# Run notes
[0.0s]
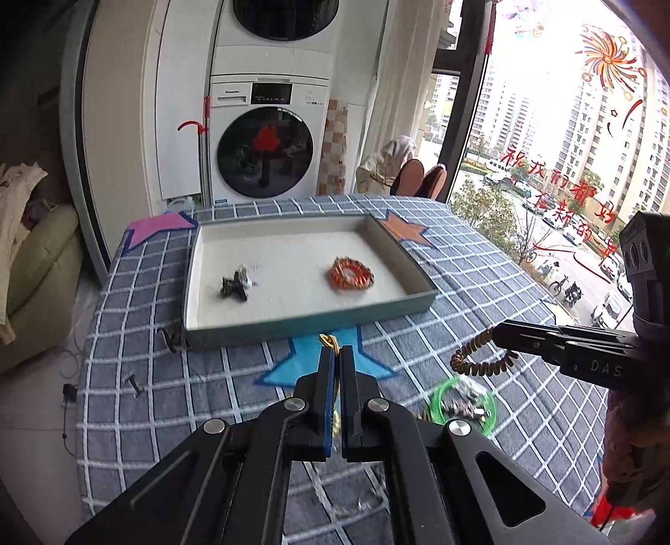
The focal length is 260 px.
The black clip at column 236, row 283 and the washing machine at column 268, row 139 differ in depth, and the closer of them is the black clip.
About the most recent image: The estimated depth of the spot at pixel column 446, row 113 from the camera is 108.2 centimetres.
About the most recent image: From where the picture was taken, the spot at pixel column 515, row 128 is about 75.5 centimetres away.
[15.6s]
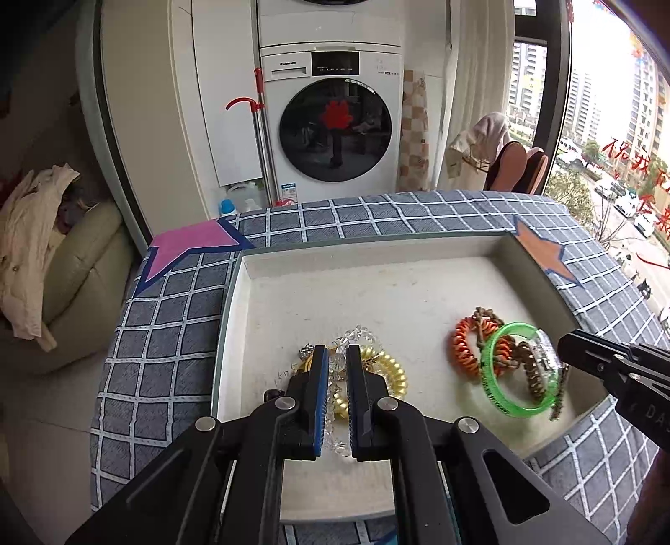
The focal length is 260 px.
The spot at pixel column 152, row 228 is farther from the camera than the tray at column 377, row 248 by 54.0 centimetres.
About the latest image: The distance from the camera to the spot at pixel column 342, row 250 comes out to 23.7 centimetres.
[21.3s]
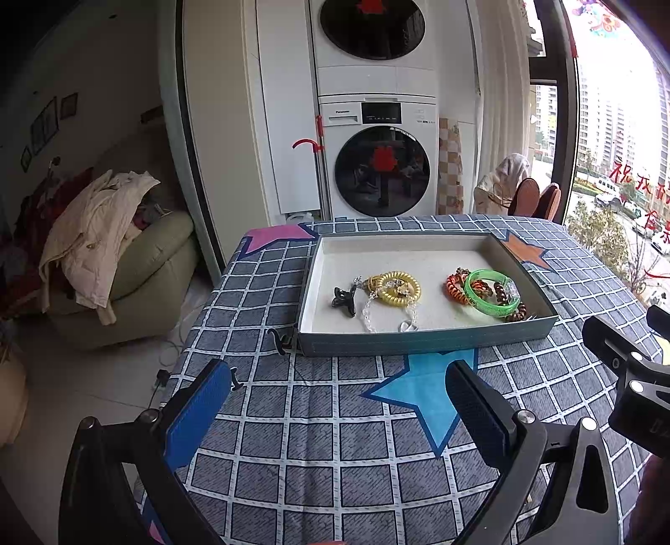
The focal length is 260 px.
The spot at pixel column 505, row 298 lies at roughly 26.4 centimetres from the camera.
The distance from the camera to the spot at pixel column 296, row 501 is 14.0 centimetres.
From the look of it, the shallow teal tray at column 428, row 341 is 23.4 centimetres from the camera.
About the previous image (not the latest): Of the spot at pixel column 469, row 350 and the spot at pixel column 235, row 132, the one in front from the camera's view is the spot at pixel column 469, row 350.
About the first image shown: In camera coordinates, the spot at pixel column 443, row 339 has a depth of 29.3 centimetres.
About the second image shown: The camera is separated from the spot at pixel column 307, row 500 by 11.6 centimetres.
